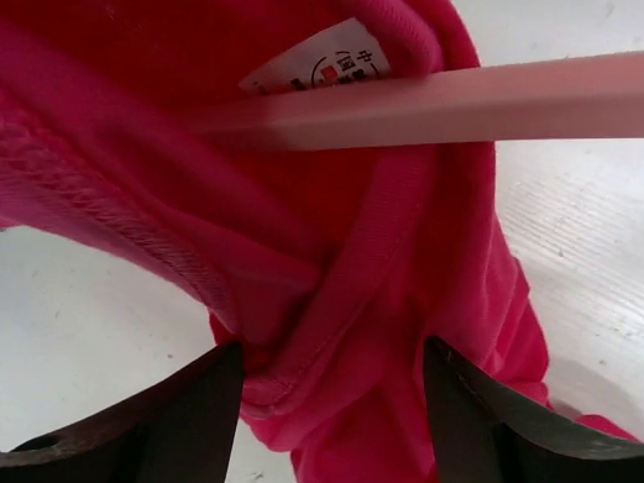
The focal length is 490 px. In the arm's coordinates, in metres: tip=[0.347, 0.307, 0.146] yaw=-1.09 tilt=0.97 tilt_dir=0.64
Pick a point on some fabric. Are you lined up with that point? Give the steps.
Fabric: pixel (326, 260)
Where the gripper would land, going straight down: (332, 348)
Gap right in the image ≈ 0.004 m
Gap up in the image ≈ 0.025 m
Image right, in the arm's axes = (cos(yaw), sin(yaw)) = (cos(-1.09), sin(-1.09)) = (0.462, -0.887)
Image up, in the arm's axes = (-sin(yaw), cos(yaw)) = (0.887, 0.462)
Move = gap right × image right + gap up × image up = 0.004 × (0.462, -0.887) + 0.025 × (0.887, 0.462) = (0.024, 0.008) m
Goal = tip + move = (0.347, 0.307) + (0.024, 0.008) = (0.371, 0.315) m
Length of the move = √(0.024² + 0.008²) = 0.025 m
Lined up (within 0.02 m)? 0.025 ≥ 0.02, so no
